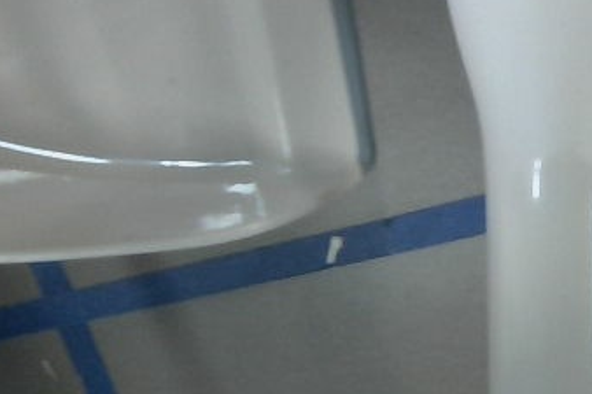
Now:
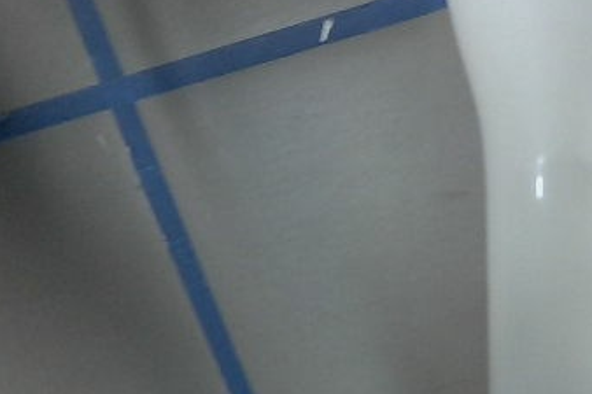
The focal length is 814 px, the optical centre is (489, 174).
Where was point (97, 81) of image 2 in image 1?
[39, 295]
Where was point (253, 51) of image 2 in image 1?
[237, 270]
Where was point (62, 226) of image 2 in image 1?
out of view
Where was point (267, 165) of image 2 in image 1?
out of view
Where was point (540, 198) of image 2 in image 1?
moved
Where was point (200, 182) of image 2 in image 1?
out of view
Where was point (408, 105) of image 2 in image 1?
[443, 351]
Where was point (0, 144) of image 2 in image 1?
out of view
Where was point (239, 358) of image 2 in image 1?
out of view
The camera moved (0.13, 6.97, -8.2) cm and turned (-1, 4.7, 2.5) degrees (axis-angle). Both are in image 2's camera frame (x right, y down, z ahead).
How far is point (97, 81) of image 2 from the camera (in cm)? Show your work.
Match in image 1: (39, 295)
Lens distortion: small
With the camera's turn undone = (39, 295) rotated by (1, -4.7, -2.5) degrees = (-45, 308)
Disparity in y = 308 - 81 = 227 px
Pixels from centre = 308 - 174 = 134 px
Depth = (focal length × move down - pixels from centre × move ahead) / disparity = (814 × 6.97 - 134 × (-8.2)) / 227 = (5673.58 - (-1098.8)) / 227 = 6772.38 / 227 = 29.8 cm
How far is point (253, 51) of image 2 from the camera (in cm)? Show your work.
Match in image 1: (237, 270)
Lens distortion: small
With the camera's turn undone = (237, 270) rotated by (1, -4.7, -2.5) degrees = (167, 271)
Disparity in y = 271 - 51 = 220 px
Pixels from centre = 271 - 174 = 97 px
Depth = (focal length × move down - pixels from centre × move ahead) / disparity = (814 × 6.97 - 97 × (-8.2)) / 220 = (5673.58 - (-795.4)) / 220 = 6468.98 / 220 = 29.4 cm
